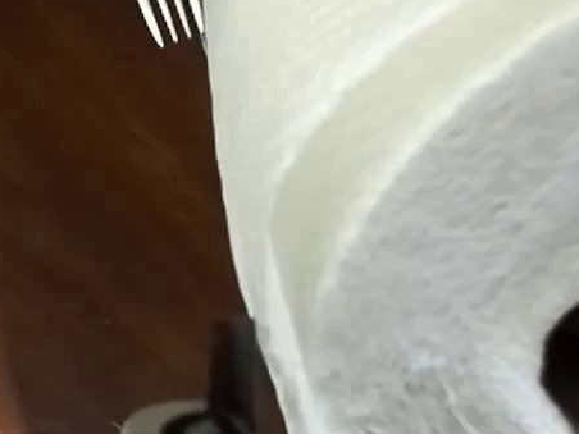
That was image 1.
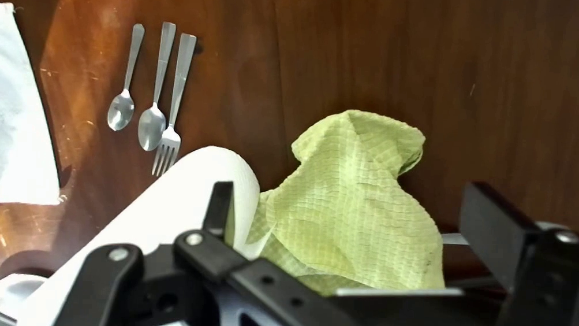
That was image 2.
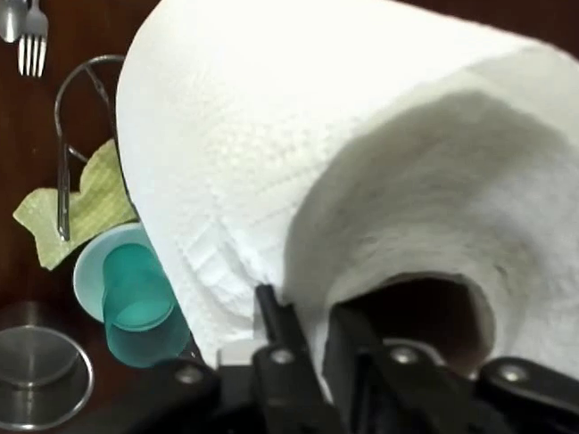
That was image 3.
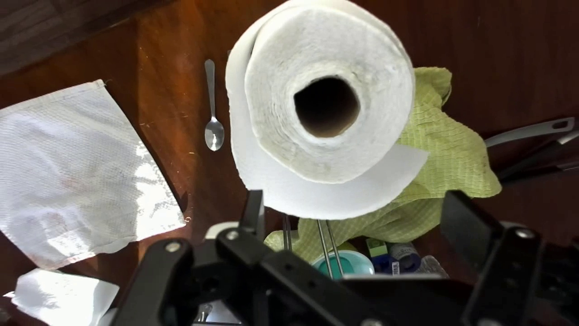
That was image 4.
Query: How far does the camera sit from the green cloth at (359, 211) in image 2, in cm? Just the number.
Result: 49.4
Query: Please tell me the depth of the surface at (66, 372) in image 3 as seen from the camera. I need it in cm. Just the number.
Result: 79.9
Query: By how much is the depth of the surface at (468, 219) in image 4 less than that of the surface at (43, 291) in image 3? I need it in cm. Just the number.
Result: 63.3
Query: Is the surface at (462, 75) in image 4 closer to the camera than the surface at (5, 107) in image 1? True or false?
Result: False
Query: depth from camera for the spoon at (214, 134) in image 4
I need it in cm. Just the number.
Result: 51.7
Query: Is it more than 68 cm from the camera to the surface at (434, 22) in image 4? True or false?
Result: False
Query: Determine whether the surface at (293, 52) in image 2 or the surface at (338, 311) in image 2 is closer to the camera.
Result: surface at (338, 311) in image 2
